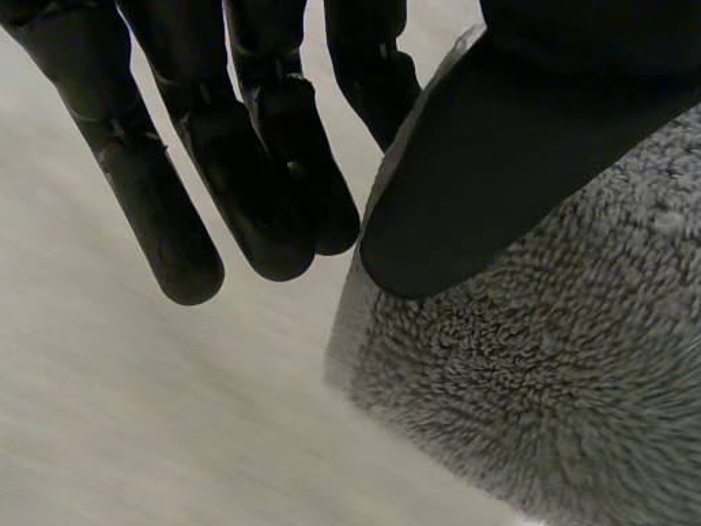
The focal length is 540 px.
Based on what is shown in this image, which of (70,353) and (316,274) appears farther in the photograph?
(316,274)

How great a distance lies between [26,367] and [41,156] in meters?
0.231

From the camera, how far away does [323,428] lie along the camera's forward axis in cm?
54.6

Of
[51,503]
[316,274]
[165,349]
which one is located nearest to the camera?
[51,503]

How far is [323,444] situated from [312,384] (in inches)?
2.47

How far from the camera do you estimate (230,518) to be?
0.477m

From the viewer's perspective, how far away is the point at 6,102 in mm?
579

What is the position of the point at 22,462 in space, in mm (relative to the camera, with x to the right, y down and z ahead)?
(-278, 169, 438)

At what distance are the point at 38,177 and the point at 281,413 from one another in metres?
0.353

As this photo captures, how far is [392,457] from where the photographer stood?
56.0cm

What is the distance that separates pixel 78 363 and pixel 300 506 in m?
0.250

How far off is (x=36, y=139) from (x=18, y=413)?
0.965 feet

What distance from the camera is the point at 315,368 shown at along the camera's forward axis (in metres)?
0.572

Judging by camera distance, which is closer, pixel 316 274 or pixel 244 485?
pixel 244 485

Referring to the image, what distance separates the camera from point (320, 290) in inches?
24.27

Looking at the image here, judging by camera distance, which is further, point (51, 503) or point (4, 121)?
point (4, 121)

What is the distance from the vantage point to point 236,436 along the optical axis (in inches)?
20.12

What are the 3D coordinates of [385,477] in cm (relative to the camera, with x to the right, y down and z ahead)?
(3.7, 22.4, 54.7)

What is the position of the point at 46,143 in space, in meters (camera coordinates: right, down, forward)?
(-0.328, -0.129, 0.575)

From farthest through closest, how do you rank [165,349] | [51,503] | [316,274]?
[316,274] → [165,349] → [51,503]

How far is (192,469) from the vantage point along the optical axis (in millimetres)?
484

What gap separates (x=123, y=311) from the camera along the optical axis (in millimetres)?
525

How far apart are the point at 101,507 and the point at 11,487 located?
0.073 metres
